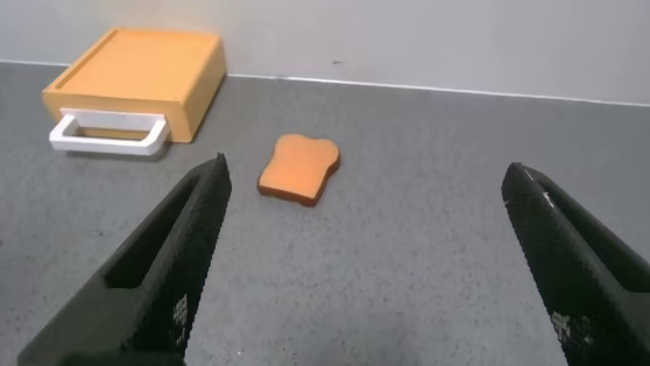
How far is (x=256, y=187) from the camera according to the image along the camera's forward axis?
1.674 feet

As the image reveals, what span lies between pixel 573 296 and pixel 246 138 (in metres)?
0.551

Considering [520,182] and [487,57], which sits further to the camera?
[487,57]

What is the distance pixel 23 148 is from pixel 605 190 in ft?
2.817

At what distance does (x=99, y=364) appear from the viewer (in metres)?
0.062

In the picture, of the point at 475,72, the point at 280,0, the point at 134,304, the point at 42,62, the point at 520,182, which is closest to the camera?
the point at 134,304

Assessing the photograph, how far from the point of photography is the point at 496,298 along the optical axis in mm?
412

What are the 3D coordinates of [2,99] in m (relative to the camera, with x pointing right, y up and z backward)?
(-0.543, 0.140, -0.653)

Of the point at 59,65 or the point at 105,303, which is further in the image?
the point at 59,65

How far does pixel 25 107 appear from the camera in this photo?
2.095ft

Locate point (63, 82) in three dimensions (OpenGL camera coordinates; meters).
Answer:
(-0.378, 0.146, -0.558)

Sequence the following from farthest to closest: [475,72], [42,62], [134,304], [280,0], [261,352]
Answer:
1. [42,62]
2. [475,72]
3. [280,0]
4. [261,352]
5. [134,304]

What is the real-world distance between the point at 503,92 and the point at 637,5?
0.760 ft

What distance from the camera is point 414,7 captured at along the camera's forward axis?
623 mm

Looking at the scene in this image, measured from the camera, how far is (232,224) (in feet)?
1.572

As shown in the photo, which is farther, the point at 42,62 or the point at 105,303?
the point at 42,62

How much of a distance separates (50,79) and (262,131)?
0.418 m

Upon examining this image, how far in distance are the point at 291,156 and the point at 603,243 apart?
46.9cm

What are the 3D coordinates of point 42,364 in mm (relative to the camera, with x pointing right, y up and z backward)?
(-46, -29, -62)

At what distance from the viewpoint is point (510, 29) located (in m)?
0.635

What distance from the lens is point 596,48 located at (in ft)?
2.104

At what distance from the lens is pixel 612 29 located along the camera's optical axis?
61.8cm

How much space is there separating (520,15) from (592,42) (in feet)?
0.471
